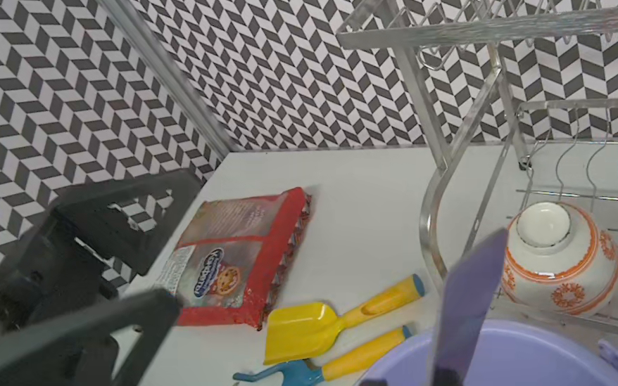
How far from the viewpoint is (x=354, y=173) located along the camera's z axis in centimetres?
74.5

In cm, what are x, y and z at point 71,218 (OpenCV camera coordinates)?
(-12.8, 1.1, 28.5)

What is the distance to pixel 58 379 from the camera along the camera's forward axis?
0.232m

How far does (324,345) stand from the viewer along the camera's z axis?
55.9cm

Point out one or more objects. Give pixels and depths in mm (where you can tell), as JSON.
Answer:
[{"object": "purple plastic scoop", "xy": [464, 297]}, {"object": "yellow plastic scoop", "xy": [303, 327], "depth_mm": 579}]

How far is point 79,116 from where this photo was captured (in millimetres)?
807

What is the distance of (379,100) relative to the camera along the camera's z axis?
69.2 centimetres

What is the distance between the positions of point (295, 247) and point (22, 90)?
45.6 cm

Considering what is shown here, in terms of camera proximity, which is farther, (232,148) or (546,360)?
(232,148)

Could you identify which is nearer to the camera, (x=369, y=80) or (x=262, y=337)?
(x=262, y=337)

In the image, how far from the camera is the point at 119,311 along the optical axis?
22.3 cm

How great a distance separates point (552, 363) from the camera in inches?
10.55

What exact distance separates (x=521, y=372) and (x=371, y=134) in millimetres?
502

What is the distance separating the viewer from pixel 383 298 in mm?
544

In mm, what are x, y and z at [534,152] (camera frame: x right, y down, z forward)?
(302, -49, 588)

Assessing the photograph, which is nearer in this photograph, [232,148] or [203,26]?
[203,26]

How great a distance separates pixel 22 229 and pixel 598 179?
2.589 feet

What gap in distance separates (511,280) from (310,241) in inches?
13.09
